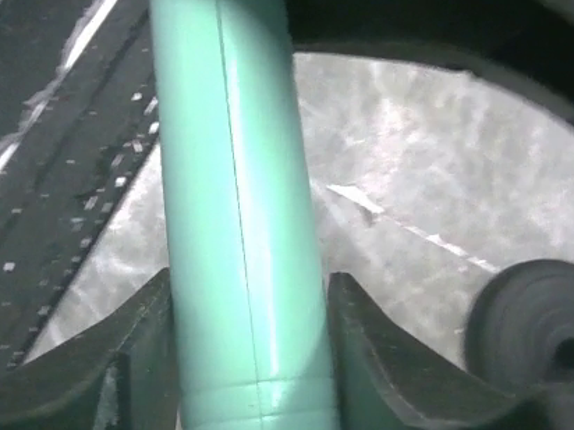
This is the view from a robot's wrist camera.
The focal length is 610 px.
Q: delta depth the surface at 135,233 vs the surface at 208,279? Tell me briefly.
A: Estimated 0.213 m.
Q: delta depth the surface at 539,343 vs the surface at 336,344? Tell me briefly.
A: Estimated 0.216 m.
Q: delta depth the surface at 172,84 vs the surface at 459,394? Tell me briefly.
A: Estimated 0.059 m.
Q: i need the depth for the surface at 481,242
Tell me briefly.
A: Close to 0.366 m.
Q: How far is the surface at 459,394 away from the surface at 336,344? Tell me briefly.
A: Straight line: 0.049 m.
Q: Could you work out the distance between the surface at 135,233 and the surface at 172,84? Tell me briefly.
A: Around 0.213 m, point to point.
